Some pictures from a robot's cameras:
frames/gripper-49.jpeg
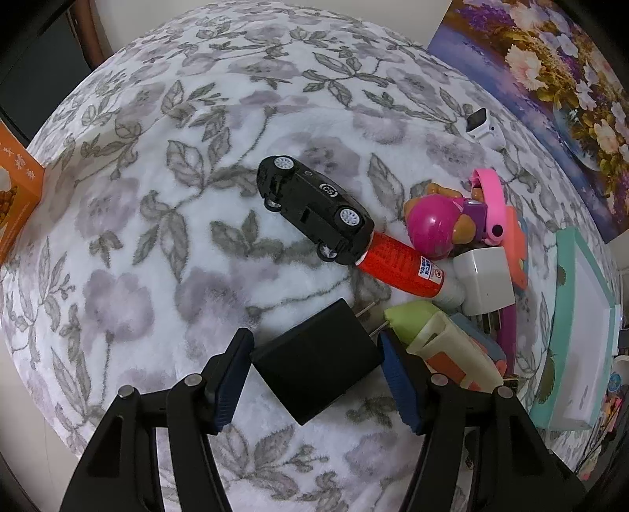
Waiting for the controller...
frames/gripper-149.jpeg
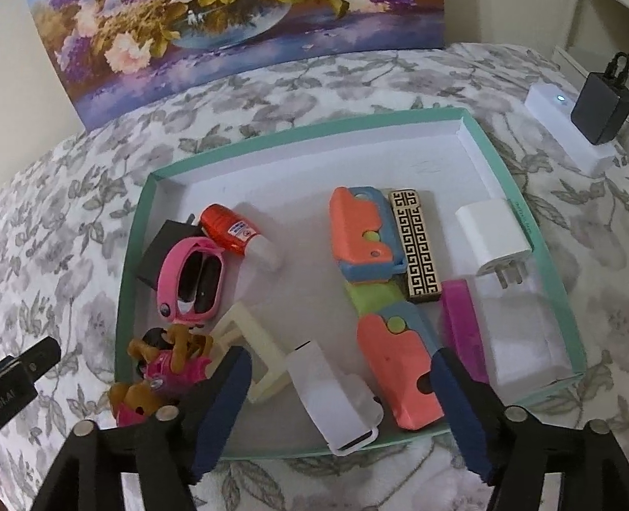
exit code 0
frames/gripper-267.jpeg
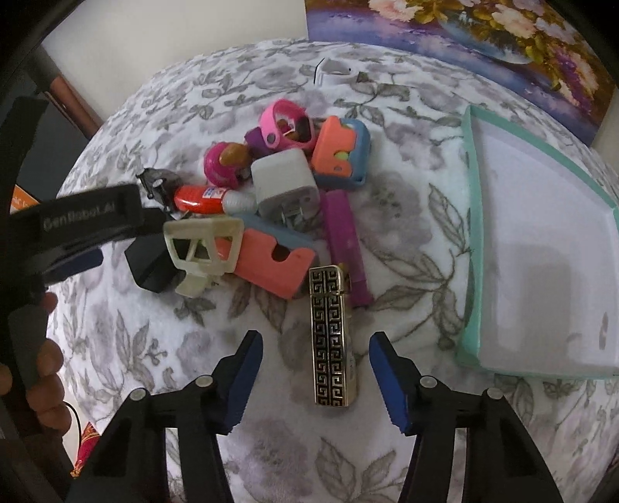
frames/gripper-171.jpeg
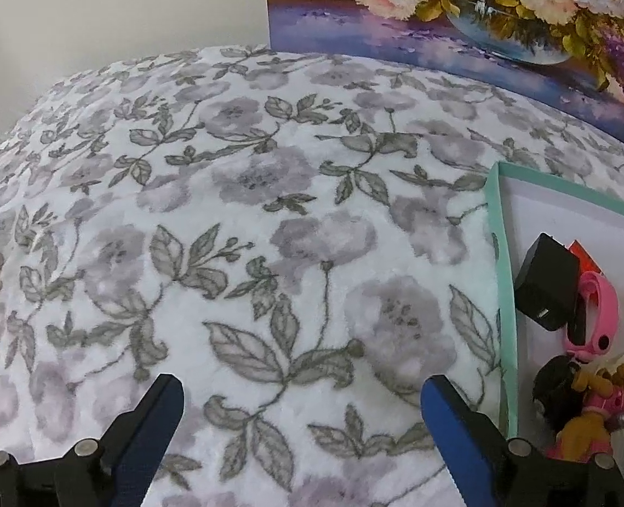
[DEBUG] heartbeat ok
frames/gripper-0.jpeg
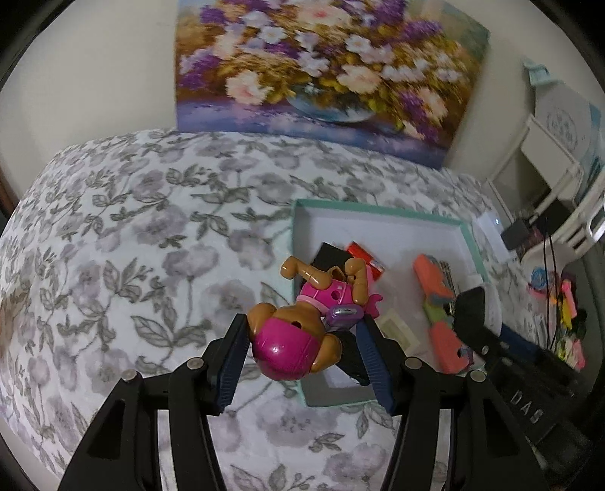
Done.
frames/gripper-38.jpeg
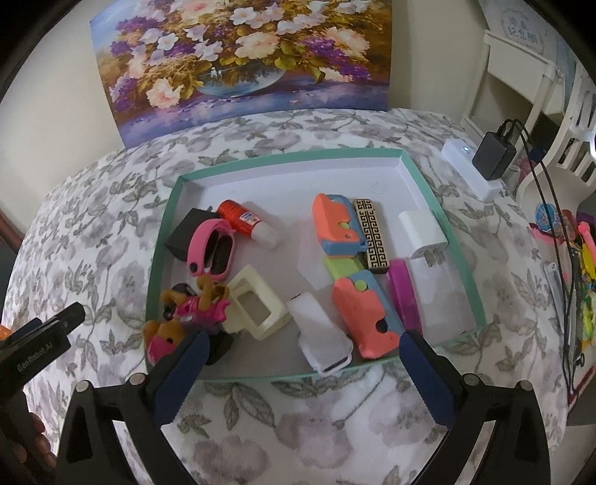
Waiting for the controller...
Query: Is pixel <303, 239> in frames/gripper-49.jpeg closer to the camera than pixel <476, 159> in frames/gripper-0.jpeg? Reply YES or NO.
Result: YES
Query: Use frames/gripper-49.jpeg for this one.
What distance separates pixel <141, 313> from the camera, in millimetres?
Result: 119
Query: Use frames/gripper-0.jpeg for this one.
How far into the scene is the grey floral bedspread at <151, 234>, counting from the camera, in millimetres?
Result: 259
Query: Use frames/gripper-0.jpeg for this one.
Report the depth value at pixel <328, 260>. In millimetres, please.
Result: 242
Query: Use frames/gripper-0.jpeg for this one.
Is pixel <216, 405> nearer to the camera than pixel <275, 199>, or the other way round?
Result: pixel <216, 405>
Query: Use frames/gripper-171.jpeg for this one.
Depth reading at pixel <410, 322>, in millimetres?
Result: 195
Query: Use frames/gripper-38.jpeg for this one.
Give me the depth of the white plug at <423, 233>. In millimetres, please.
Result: 192
